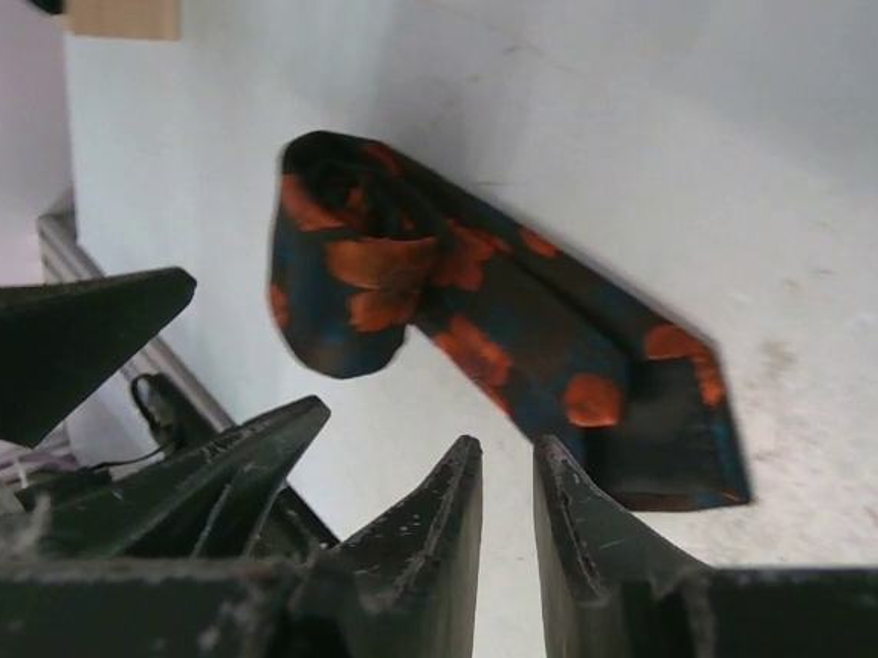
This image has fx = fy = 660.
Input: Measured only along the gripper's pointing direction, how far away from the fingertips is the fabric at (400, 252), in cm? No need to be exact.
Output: 10
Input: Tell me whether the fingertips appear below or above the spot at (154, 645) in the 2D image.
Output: above
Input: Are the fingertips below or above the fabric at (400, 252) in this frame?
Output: below
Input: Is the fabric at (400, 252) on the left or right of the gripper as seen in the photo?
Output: left
